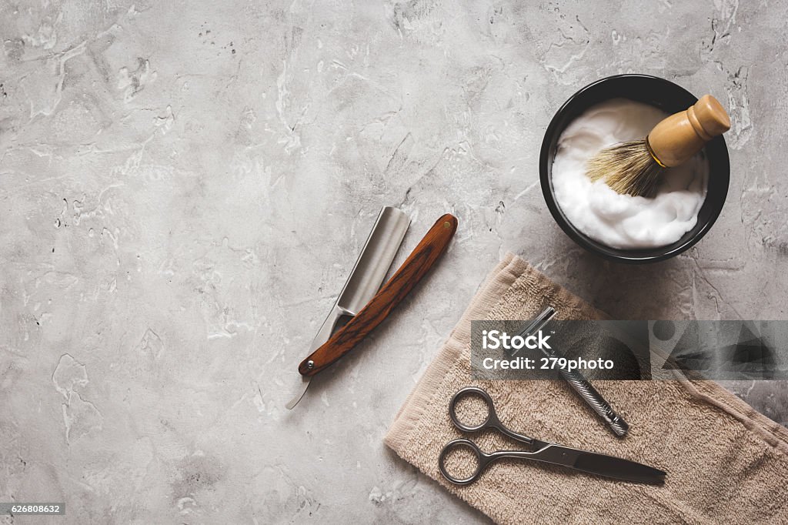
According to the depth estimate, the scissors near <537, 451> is 56 cm from the camera.
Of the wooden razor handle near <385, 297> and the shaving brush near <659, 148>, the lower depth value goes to the shaving brush.
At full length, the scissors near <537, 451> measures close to 15 cm.
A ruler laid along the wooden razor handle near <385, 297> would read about 16 cm.
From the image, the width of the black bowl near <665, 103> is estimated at 12 cm.
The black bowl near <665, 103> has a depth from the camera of 51 cm.
